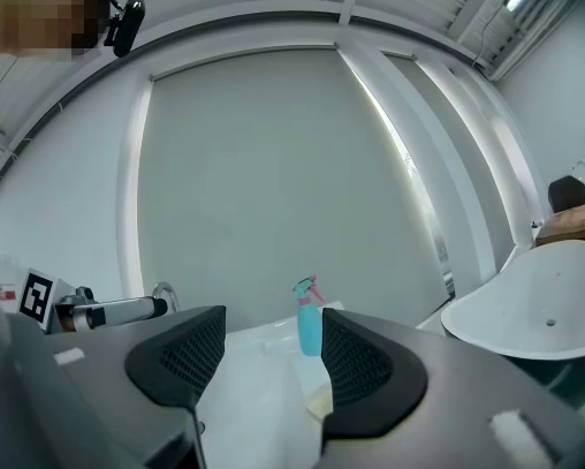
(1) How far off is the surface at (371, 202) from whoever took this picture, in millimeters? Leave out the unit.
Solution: 826
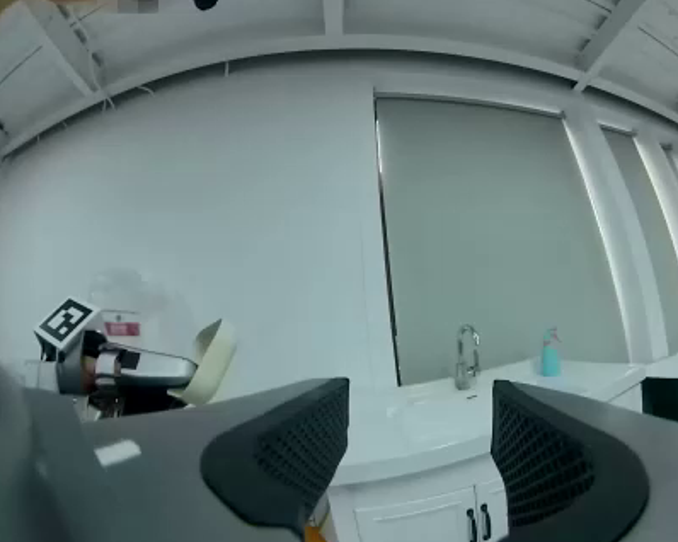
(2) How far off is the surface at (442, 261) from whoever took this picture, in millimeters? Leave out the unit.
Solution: 1219
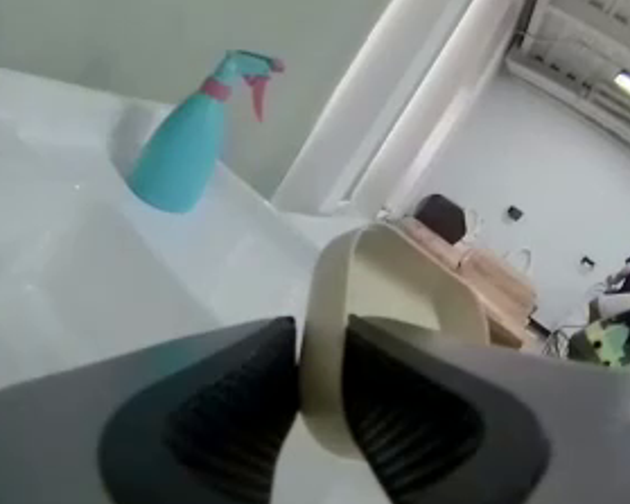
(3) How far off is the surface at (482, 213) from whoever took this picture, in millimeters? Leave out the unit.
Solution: 3982
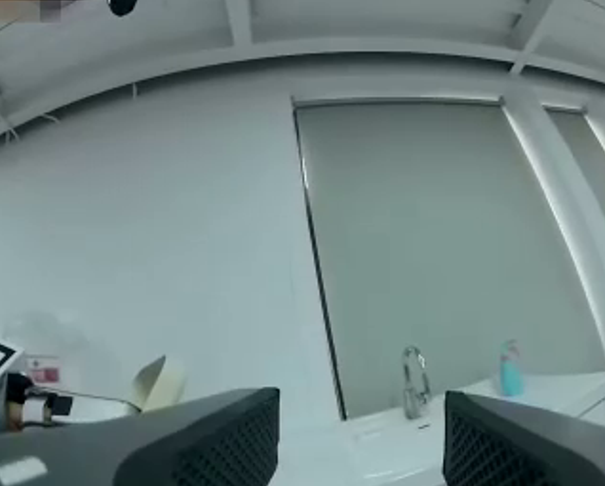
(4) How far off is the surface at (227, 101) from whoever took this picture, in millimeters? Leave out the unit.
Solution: 1593
